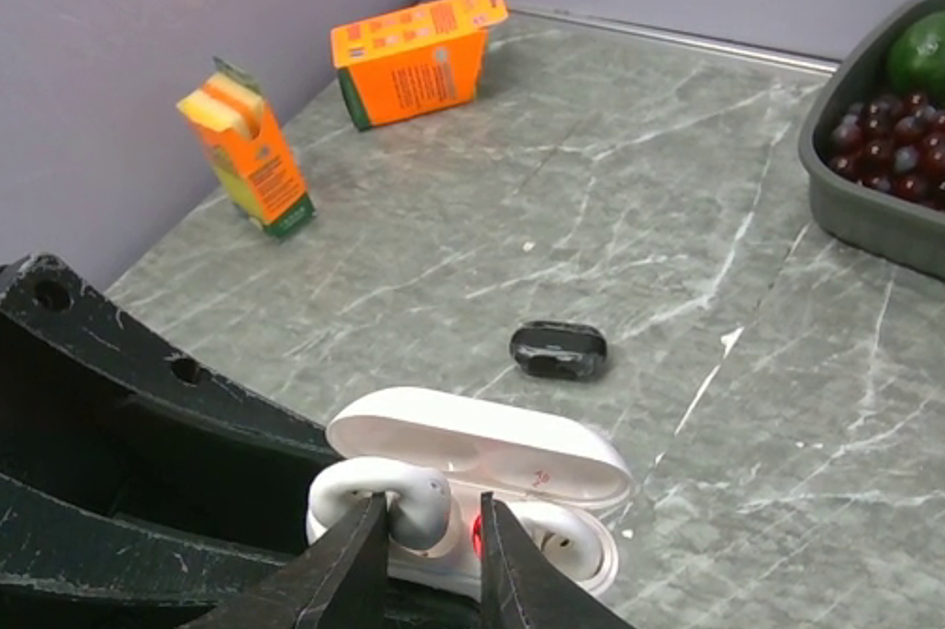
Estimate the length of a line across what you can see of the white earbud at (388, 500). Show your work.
Actual size ≈ 3.0 cm
Edges: (311, 482), (450, 516)
Size in the image = sqrt((450 - 311)^2 + (516 - 482)^2) = 143 px
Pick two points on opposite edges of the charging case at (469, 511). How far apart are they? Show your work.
Actual size ≈ 4.0 cm
Edges: (453, 592), (492, 402)
Size in the image = sqrt((492 - 453)^2 + (592 - 402)^2) = 194 px
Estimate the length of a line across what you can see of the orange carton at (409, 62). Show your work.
Actual size ≈ 13.6 cm
Edges: (341, 83), (485, 39)
Size in the image = sqrt((485 - 341)^2 + (83 - 39)^2) = 151 px
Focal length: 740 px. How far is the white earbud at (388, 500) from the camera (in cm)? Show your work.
Depth = focal length * actual size / size in the image = 740 * 3.0 / 143 = 15.5 cm
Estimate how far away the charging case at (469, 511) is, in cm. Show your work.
Depth = focal length * actual size / size in the image = 740 * 4.0 / 194 = 15.3 cm
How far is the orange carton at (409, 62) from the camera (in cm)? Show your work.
Depth = focal length * actual size / size in the image = 740 * 13.6 / 151 = 66.6 cm
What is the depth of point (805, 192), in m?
0.56
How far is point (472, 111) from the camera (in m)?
0.70
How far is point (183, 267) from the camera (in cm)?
66.6
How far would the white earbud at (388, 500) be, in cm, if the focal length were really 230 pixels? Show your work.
Depth = focal length * actual size / size in the image = 230 * 3.0 / 143 = 4.8 cm
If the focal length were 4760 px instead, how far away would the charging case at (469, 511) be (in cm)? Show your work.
Depth = focal length * actual size / size in the image = 4760 * 4.0 / 194 = 98.1 cm
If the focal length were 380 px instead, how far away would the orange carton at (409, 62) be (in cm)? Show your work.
Depth = focal length * actual size / size in the image = 380 * 13.6 / 151 = 34.2 cm
